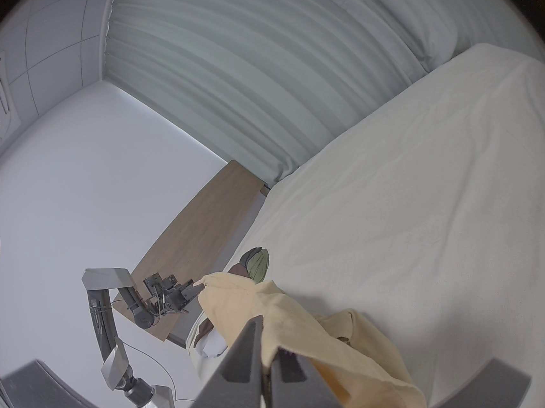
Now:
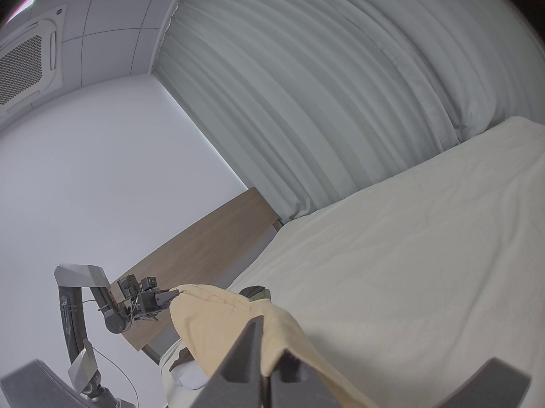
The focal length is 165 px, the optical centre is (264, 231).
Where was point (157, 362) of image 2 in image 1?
[184, 346]
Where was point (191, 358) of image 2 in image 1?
[210, 329]
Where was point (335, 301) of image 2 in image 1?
[324, 239]
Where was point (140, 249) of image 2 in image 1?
[140, 247]
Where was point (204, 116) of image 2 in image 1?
[166, 103]
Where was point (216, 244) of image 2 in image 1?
[210, 222]
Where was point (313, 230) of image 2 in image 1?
[298, 185]
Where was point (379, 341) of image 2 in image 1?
[368, 263]
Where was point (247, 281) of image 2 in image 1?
[246, 247]
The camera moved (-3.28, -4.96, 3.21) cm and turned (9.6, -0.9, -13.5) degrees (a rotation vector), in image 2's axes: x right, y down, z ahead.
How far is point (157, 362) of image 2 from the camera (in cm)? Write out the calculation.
Match in image 1: (184, 346)
Lens distortion: too large to triangulate
Depth: about 68.7 cm
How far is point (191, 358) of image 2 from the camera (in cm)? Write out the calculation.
Match in image 1: (210, 329)
Lens distortion: too large to triangulate
Depth: about 48.1 cm
